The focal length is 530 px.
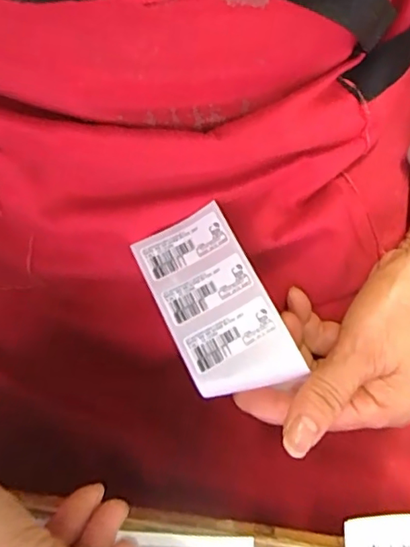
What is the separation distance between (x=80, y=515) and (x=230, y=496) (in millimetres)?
152

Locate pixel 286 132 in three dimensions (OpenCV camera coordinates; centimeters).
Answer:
(4.1, -7.1, 25.5)

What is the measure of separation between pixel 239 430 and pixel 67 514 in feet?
0.462

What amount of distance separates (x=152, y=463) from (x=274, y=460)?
0.281 feet

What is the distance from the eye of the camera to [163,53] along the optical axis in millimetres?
220

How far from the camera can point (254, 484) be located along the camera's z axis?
0.380 m

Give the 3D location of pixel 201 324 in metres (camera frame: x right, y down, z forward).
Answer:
(-0.001, 0.024, 0.273)

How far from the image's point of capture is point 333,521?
357mm

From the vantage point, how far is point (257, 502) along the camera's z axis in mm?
380

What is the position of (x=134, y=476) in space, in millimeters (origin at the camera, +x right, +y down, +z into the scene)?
(-46, 138, 399)

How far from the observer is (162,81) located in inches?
9.09

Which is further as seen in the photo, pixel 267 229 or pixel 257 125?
pixel 267 229

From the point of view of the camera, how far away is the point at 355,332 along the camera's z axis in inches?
10.17

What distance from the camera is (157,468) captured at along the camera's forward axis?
15.56 inches

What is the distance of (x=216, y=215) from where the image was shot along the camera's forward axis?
0.279 m

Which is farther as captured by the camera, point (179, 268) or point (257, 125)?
point (179, 268)

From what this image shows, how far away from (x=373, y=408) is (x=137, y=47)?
204mm

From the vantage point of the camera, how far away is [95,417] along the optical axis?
387 millimetres

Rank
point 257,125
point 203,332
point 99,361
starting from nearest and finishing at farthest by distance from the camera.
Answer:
1. point 257,125
2. point 203,332
3. point 99,361

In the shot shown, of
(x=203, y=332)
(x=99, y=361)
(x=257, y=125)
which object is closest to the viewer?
(x=257, y=125)

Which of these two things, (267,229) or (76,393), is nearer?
(267,229)

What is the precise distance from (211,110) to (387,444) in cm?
23.2

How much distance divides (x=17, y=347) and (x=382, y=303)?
0.235 metres
